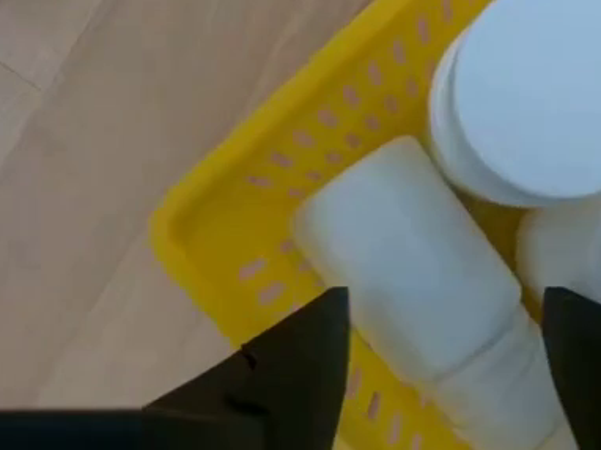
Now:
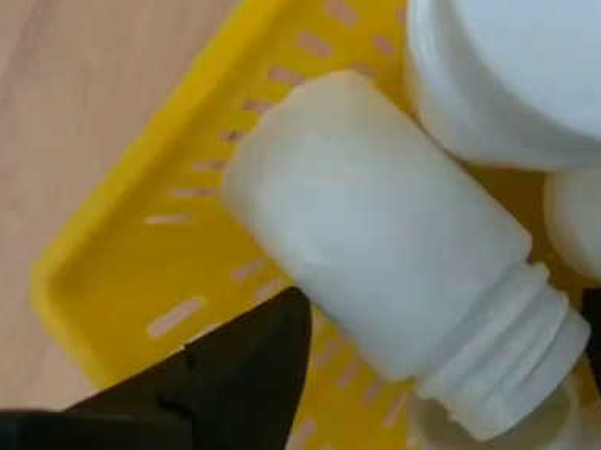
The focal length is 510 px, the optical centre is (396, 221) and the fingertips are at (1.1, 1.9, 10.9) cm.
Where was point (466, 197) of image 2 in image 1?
[473, 246]
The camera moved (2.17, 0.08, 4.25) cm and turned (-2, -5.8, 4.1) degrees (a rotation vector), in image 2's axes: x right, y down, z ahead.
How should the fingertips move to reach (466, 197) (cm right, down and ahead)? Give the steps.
In image 1: (473, 246)
Lens distortion: small
Without the rotation = (473, 246) rotated by (2, 5.8, -4.1) degrees = (528, 221)
Parallax in x = 528 - 466 = 62 px
Pixels from centre = 528 - 396 = 132 px
Depth = (focal length * move right - pixels from centre * move ahead) / parallax = (510 * 2.17 - 132 * 4.25) / 62 = (1106.7 - 561) / 62 = 545.7 / 62 = 8.8 cm
Right of the camera = (x - centre x) * depth / focal length = (466 - 396) * 8.8 / 510 = 1.2 cm
Down from the camera = (y - centre y) * depth / focal length = (197 - 221) * 8.8 / 510 = -0.4 cm
Offset = (right, down, depth) - fingertips = (1.2, -0.4, 8.8) - (1.1, 1.9, 10.9) = (0.1, -2.3, -2.1) cm
Between the fingers? no
